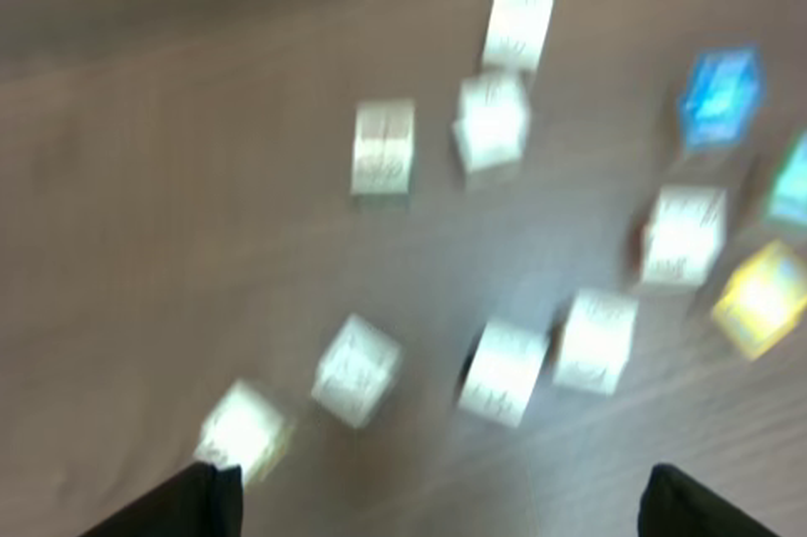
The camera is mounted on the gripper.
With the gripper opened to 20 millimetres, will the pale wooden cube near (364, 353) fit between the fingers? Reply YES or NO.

NO.

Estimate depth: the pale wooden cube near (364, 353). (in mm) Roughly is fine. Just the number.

261

